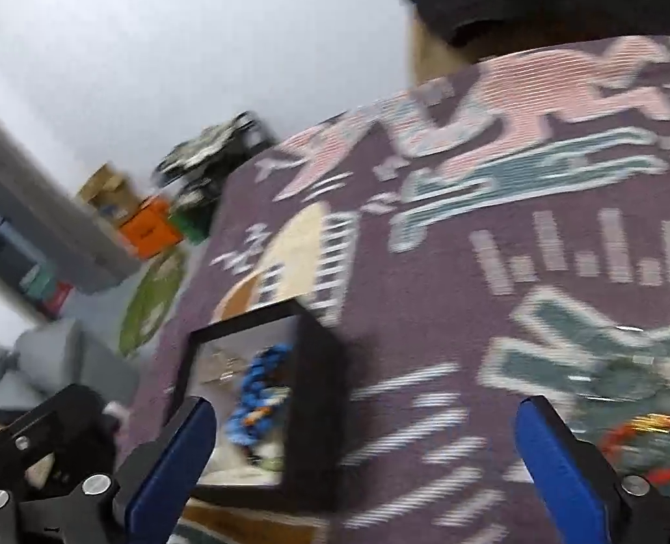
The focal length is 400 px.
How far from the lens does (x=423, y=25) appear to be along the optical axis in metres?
0.513

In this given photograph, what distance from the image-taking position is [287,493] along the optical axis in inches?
6.68

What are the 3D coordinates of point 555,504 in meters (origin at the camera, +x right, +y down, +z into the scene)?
(0.052, 0.055, 0.073)

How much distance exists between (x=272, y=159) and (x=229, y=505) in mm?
405

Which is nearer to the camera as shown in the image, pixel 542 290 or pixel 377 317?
pixel 542 290

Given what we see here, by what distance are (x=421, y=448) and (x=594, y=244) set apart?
0.544 ft

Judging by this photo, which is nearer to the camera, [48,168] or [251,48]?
[251,48]

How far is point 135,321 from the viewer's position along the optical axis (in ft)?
7.136

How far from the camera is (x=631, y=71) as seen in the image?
0.276 metres

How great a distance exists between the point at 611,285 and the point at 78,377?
5.172ft

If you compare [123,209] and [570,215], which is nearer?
[570,215]

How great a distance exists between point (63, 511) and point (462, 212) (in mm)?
299

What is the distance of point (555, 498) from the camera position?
75 millimetres

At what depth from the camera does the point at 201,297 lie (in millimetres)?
407

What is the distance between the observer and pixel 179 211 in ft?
6.977

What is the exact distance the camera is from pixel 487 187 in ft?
0.976

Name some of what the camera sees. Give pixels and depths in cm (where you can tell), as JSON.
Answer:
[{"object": "red cord bracelet", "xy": [663, 425]}, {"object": "box", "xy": [319, 403], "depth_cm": 21.9}]

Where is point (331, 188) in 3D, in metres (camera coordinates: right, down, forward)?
(-0.004, -0.088, 0.417)
